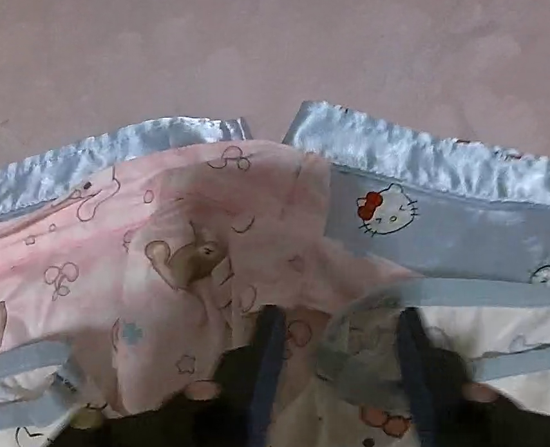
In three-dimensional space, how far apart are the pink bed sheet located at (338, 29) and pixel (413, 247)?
17.1 centimeters
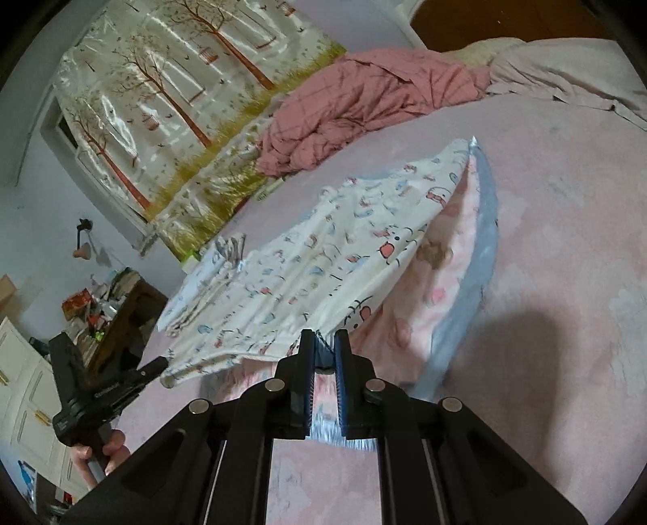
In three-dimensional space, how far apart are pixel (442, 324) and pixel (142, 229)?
192.5 centimeters
